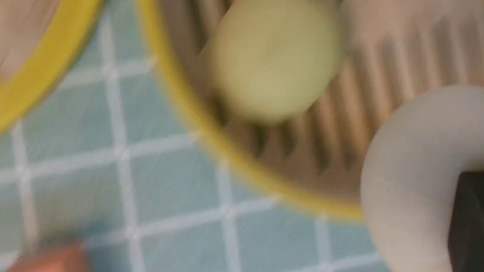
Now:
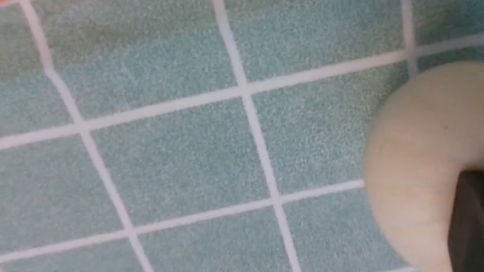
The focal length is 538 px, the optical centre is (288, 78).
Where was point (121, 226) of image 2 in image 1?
out of view
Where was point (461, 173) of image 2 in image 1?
on the gripper
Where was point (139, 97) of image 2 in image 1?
out of view
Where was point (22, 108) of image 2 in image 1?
out of view
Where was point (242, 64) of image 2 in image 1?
out of view
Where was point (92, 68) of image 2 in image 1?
out of view
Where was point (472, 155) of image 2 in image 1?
moved
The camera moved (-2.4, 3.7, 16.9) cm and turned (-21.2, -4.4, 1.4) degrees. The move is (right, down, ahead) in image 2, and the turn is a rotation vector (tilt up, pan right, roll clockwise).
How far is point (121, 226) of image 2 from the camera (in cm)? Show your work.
Match in image 1: out of view, so can't triangulate
Depth ≈ 16.9 cm
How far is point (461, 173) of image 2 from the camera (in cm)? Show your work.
Match in image 1: it moves with the camera, so can't triangulate
Depth ≈ 11.4 cm
